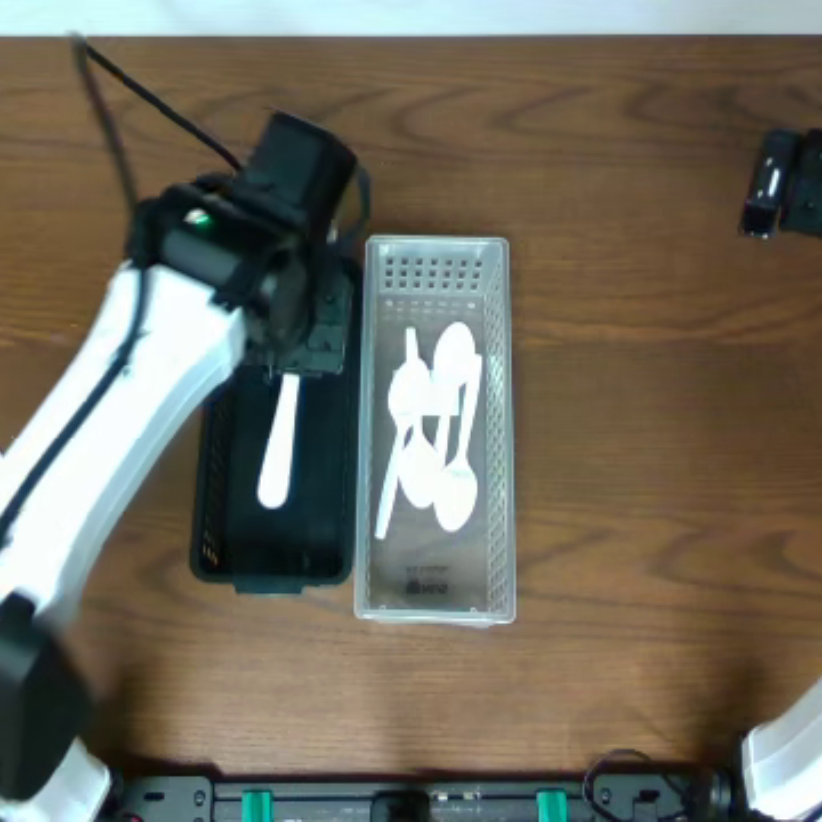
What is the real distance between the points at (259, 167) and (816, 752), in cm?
45.9
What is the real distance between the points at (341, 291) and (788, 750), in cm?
39.9
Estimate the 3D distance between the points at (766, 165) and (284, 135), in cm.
32.2
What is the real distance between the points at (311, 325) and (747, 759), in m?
0.403
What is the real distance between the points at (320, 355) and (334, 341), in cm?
1.3
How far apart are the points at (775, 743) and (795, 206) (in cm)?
33.7
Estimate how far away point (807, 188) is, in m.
0.650
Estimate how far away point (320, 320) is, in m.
0.689
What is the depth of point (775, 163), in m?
0.674
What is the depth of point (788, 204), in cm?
65.1
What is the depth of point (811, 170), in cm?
65.1
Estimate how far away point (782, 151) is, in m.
0.674
